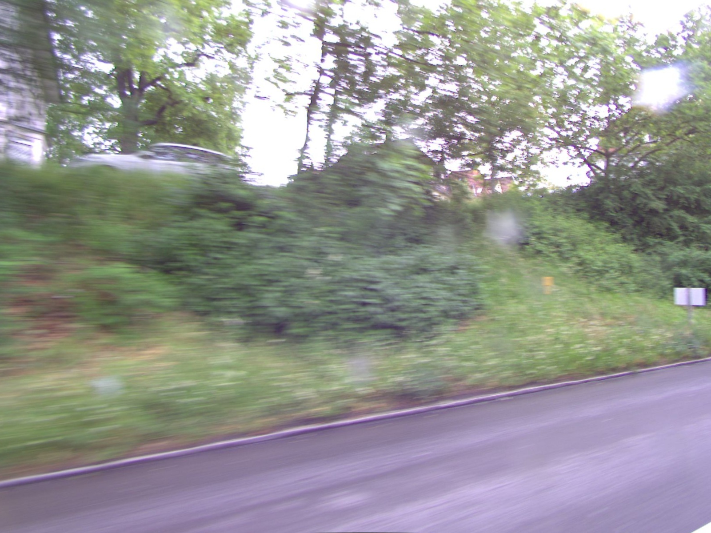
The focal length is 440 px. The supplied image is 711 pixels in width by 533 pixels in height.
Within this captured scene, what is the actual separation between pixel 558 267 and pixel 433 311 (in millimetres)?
7359

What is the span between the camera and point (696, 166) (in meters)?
14.6

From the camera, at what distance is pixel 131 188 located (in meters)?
9.84

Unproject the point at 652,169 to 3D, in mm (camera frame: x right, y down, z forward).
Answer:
(10582, -3310, 15333)

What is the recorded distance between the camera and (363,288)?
6781mm

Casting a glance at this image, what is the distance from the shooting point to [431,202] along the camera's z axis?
14136 millimetres

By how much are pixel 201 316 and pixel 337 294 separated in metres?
2.09

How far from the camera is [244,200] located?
8.20 metres

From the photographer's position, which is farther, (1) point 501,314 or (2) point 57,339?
(1) point 501,314

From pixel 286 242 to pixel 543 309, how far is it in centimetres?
553

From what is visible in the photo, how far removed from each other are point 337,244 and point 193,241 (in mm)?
2425

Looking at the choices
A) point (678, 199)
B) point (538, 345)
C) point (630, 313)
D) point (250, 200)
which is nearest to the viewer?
point (538, 345)

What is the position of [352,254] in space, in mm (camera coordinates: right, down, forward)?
(-52, -208, 7692)

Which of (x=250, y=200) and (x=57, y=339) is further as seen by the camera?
(x=250, y=200)

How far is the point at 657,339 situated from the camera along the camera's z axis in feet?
29.3

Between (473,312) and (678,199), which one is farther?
(678,199)

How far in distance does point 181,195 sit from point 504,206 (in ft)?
36.9

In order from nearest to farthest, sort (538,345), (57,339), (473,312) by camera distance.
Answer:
(57,339) → (538,345) → (473,312)

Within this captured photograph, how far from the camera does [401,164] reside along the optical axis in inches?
321

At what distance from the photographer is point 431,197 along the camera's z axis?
14048 millimetres

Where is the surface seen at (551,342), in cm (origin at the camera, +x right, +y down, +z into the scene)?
(348, 130, 768)

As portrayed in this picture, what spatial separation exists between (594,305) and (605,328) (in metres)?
2.75

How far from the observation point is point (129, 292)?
630cm
